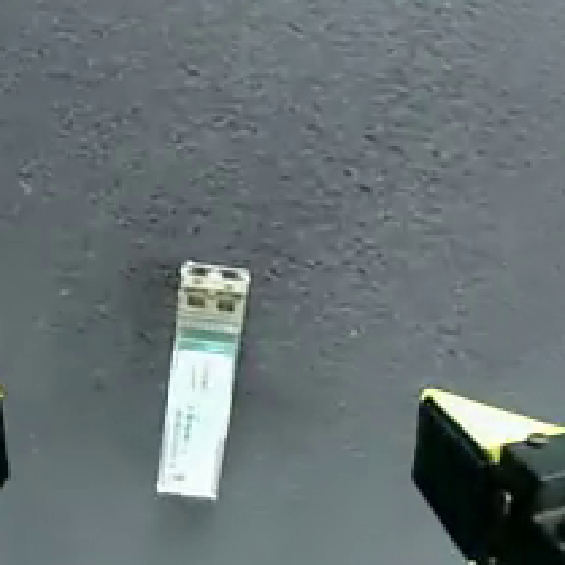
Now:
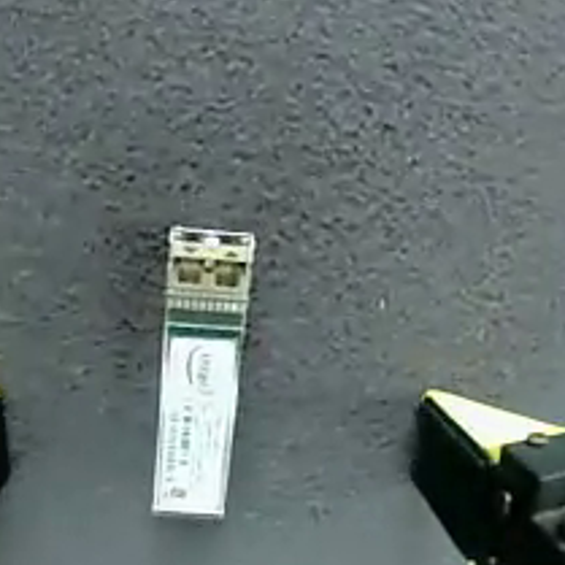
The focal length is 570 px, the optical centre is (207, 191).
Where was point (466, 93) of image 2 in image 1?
[434, 160]
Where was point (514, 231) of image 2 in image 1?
[472, 276]
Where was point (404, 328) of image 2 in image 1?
[372, 353]
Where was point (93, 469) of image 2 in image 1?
[109, 457]
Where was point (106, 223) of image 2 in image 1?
[132, 255]
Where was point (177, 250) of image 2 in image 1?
[186, 280]
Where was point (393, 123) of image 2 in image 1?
[369, 184]
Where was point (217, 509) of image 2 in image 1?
[212, 493]
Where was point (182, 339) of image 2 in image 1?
[188, 352]
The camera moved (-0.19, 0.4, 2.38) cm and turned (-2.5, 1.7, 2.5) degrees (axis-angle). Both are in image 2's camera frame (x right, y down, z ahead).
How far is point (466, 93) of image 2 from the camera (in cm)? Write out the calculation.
Same point in image 1: (434, 160)
Lens distortion: too large to triangulate
Depth by eye ≈ 10.0 cm
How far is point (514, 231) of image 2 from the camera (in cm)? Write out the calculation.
Same point in image 1: (472, 276)
Lens distortion: too large to triangulate
Depth by eye ≈ 10.1 cm
